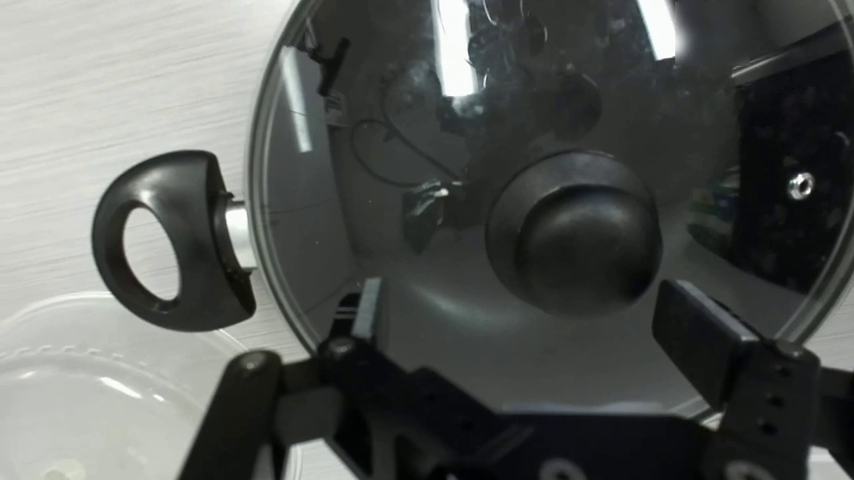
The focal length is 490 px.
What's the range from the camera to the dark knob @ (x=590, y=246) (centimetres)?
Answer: 14.9 centimetres.
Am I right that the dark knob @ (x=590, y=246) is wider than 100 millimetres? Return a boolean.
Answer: False
